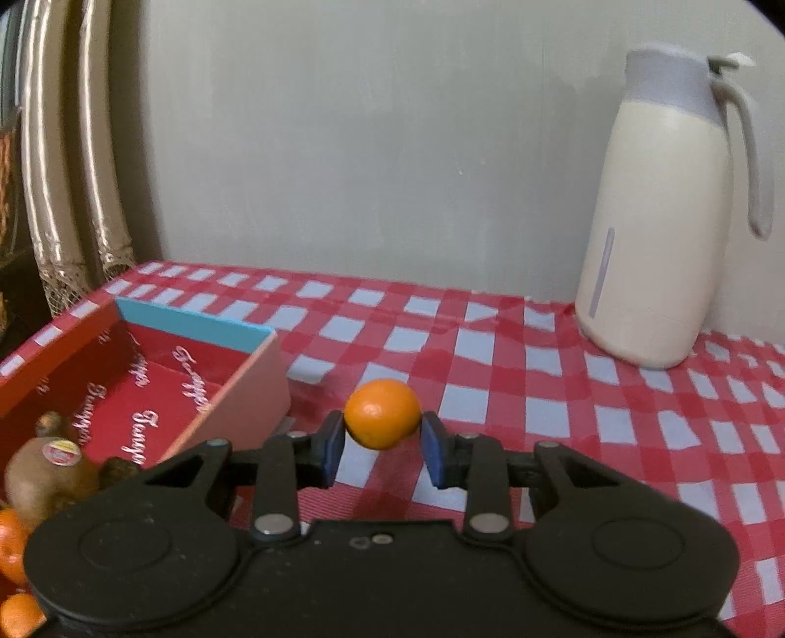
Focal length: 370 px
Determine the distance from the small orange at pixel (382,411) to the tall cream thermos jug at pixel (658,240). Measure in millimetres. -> Approximately 234 millimeters.
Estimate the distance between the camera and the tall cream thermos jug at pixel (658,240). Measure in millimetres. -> Roughly 203 millimeters.
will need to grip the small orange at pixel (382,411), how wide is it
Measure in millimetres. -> Approximately 29 millimeters.
